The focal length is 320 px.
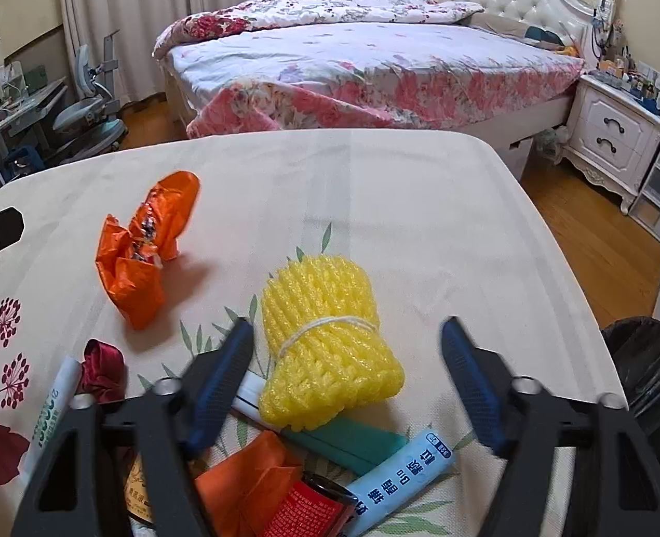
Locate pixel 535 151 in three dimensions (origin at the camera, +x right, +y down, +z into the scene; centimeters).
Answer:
(98.1, -54.5, 122.6)

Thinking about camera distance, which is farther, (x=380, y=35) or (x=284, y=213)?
(x=380, y=35)

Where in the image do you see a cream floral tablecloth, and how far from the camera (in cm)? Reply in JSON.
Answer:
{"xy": [400, 197], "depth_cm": 23.0}

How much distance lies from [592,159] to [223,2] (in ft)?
9.437

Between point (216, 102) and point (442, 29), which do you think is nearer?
point (216, 102)

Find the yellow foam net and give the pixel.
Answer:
[330, 343]

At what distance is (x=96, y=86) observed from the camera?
1394 millimetres

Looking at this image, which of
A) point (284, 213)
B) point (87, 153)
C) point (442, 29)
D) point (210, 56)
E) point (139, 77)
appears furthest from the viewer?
point (139, 77)

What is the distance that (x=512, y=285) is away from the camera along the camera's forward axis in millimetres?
172

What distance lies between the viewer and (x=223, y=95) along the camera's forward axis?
0.409m

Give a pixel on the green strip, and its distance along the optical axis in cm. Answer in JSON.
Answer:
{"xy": [348, 444], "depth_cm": 11.9}

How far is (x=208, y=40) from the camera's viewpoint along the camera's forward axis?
0.930m

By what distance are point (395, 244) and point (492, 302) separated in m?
0.070

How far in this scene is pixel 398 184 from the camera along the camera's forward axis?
0.241m

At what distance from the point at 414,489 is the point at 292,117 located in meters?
0.517

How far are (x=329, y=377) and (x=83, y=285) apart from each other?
0.202 metres

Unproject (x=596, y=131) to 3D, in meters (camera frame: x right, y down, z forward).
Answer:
(1.327, -0.653, 1.073)

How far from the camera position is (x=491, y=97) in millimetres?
788

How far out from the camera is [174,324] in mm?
167

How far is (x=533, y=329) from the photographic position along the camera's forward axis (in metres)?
0.151
